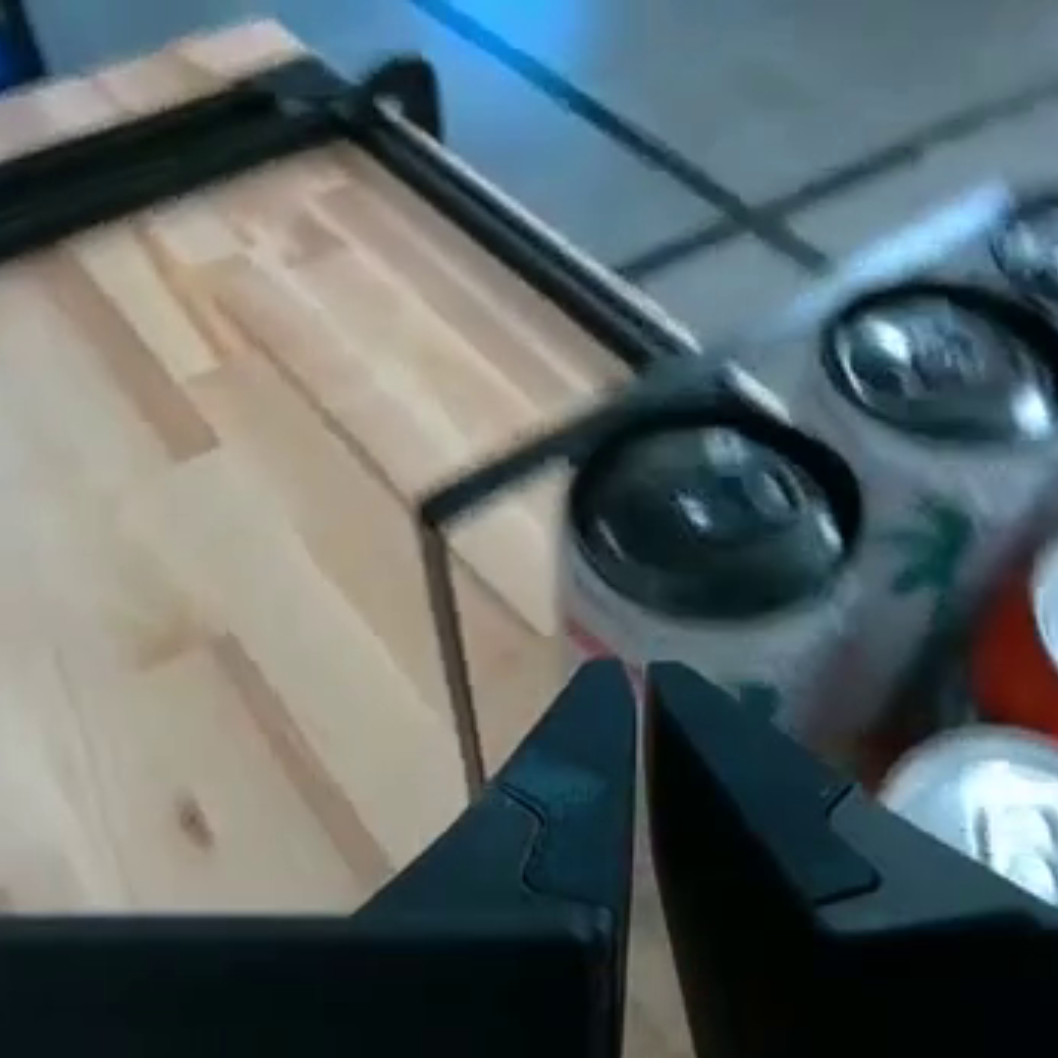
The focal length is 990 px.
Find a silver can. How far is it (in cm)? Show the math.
Location: (713, 499)
Edge pixels: (566, 543), (856, 592)
Apparent size = √((856 − 566)² + (592 − 543)²) = 294 px
Real size ≈ 5.1 cm
Distance = focal length × real size / apparent size = 990 × 5.1 / 294 = 17.2 cm
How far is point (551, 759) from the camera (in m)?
0.079
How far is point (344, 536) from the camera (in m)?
0.429
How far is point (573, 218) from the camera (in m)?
1.942
